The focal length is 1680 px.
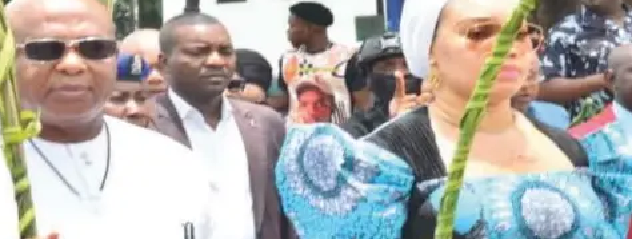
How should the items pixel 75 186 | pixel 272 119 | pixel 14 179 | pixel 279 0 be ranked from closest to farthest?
pixel 14 179 → pixel 75 186 → pixel 272 119 → pixel 279 0

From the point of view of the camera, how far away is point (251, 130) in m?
6.12

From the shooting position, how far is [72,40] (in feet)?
11.0

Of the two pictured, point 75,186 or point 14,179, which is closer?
point 14,179

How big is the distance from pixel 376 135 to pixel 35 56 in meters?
0.76

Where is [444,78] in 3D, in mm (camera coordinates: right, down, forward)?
(269, -86, 3532)

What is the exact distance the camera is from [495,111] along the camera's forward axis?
3.58 metres

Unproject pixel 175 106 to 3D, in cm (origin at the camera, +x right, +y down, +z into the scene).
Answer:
(-51, -5, 609)

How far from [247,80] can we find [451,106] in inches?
216

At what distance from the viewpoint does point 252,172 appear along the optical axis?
19.6ft

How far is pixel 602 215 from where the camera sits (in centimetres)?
358

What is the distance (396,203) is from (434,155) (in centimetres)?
14

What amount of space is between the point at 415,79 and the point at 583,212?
244cm

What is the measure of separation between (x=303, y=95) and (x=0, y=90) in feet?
17.7

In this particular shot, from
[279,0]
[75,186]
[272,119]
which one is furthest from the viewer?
[279,0]

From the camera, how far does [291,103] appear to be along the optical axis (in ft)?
27.2

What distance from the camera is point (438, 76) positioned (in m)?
3.55

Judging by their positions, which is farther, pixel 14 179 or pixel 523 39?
pixel 523 39

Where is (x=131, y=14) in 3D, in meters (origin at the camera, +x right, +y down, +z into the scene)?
(-1.35, -0.77, 12.32)

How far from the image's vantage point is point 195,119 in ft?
19.9

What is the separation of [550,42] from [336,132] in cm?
425

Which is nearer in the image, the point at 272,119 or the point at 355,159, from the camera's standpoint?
the point at 355,159

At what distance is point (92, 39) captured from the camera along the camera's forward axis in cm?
337
